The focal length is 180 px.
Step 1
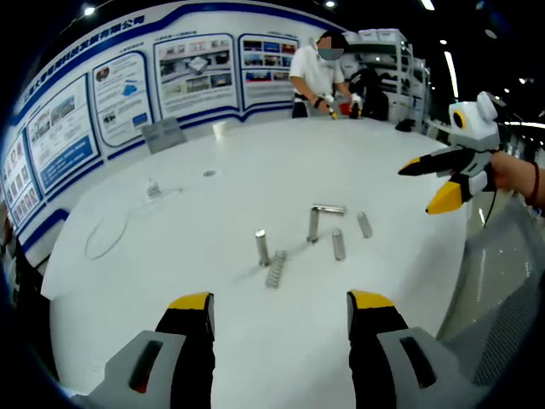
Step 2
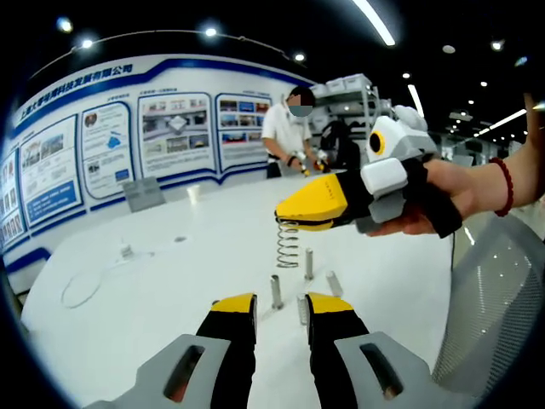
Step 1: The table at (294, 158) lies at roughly 0.55 m from the camera.
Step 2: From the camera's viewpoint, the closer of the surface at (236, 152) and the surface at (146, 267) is the surface at (146, 267).
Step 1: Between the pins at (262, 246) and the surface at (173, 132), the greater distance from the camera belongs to the surface at (173, 132).
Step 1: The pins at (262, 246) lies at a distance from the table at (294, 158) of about 0.40 m.
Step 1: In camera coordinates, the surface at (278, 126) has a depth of 0.99 m.
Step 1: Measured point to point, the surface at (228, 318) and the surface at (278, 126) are 1.02 m apart.
